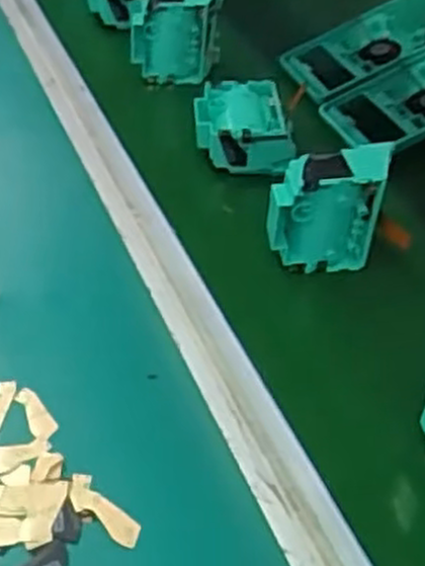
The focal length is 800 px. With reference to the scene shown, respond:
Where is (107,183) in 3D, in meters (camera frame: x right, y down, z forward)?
(-0.079, -0.074, 0.593)

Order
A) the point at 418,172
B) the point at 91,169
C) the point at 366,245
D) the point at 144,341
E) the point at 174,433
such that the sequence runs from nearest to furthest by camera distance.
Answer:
the point at 174,433 < the point at 144,341 < the point at 366,245 < the point at 91,169 < the point at 418,172

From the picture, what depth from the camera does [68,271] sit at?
1.704 feet

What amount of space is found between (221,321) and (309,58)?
350mm

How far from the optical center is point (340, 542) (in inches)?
15.59

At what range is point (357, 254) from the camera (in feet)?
1.77

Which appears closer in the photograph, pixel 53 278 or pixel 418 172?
pixel 53 278

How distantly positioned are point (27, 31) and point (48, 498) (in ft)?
1.70

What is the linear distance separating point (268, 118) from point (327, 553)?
13.14 inches

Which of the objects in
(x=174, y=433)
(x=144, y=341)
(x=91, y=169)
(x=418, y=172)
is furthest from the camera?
(x=418, y=172)

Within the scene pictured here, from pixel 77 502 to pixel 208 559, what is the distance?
0.07 metres

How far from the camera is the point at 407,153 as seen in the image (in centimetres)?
68.3

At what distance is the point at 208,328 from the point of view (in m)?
0.49

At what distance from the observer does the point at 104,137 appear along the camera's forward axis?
2.103 feet

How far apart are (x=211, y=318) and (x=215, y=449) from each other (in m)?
0.10

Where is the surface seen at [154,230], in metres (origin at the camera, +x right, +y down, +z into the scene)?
(-0.042, -0.037, 0.562)

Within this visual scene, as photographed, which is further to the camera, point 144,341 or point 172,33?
point 172,33

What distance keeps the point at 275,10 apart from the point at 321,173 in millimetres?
512

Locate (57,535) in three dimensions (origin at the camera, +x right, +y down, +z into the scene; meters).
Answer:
(-0.076, 0.123, 0.385)

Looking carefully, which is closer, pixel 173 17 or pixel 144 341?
pixel 144 341

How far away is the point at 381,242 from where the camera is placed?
1.797 feet

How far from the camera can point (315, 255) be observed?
1.761 feet

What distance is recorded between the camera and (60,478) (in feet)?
1.34
